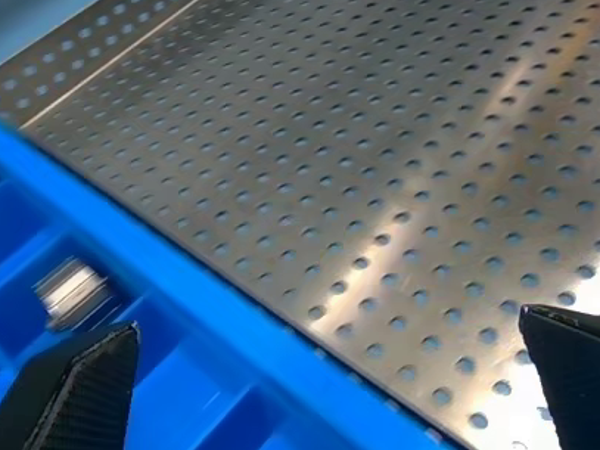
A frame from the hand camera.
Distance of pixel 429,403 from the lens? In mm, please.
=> 243 millimetres
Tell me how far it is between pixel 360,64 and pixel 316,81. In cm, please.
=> 3.3 centimetres
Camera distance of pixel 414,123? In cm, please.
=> 35.9 centimetres
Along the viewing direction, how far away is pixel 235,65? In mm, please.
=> 444 millimetres
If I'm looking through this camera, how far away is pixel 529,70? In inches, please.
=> 14.5 inches
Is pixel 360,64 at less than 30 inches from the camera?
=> yep
